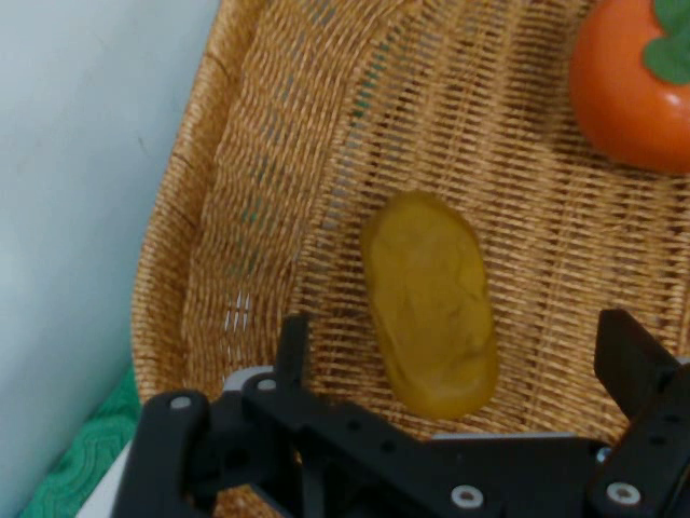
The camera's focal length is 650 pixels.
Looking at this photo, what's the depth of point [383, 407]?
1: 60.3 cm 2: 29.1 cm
2: 29.1 cm
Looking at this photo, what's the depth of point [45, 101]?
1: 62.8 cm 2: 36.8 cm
2: 36.8 cm
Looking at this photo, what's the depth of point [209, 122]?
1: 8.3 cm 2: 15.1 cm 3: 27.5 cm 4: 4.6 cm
3: 27.5 cm
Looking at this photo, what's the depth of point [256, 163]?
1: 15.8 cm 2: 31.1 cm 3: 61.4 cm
2: 31.1 cm
